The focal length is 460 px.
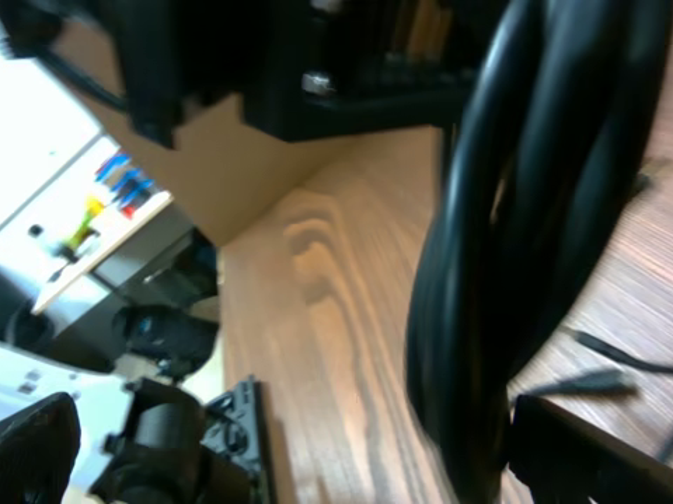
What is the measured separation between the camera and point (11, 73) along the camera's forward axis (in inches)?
75.93

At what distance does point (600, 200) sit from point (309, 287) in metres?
0.535

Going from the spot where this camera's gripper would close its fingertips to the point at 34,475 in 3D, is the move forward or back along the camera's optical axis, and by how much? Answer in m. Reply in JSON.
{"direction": "back", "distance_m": 0.019}

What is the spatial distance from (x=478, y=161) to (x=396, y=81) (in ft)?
0.191

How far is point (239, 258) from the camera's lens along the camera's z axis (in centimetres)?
77.7

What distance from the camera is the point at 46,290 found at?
2043mm

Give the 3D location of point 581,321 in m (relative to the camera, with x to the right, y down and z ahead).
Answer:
(0.183, 0.052, 0.355)

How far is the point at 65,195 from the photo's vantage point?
217.8 cm

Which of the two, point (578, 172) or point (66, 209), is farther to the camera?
point (66, 209)

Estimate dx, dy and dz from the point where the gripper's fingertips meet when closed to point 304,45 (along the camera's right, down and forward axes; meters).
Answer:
(0.000, -0.086, 0.018)

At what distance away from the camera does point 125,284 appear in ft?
8.246

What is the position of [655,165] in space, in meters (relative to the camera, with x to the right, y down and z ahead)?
(0.274, -0.074, 0.411)

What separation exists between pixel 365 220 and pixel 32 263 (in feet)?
7.801

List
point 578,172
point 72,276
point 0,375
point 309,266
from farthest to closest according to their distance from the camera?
1. point 72,276
2. point 309,266
3. point 0,375
4. point 578,172

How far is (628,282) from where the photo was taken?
0.354 meters

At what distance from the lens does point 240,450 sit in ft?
1.425

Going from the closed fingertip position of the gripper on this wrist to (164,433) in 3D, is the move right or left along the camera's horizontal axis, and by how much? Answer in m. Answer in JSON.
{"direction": "left", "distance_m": 0.114}

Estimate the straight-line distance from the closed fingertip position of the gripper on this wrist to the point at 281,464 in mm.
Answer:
375

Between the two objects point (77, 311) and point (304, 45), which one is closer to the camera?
point (304, 45)

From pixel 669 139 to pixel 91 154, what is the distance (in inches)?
90.40

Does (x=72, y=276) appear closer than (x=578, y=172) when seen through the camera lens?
No

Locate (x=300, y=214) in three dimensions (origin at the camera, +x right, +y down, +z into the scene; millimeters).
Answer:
(-61, -61, 751)

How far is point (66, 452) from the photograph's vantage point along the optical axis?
8.5 cm

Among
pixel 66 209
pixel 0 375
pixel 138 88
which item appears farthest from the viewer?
pixel 66 209

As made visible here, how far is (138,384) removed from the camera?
0.329 meters

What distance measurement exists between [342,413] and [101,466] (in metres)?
0.216

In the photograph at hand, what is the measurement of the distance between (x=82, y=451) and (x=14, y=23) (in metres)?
0.249
